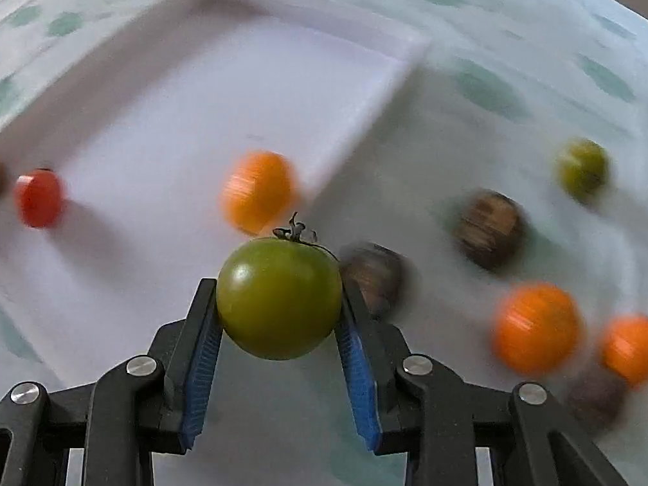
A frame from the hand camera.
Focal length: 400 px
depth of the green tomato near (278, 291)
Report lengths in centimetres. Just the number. 9.8
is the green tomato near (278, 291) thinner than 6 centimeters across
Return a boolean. True
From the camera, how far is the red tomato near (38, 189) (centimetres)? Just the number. 19.4
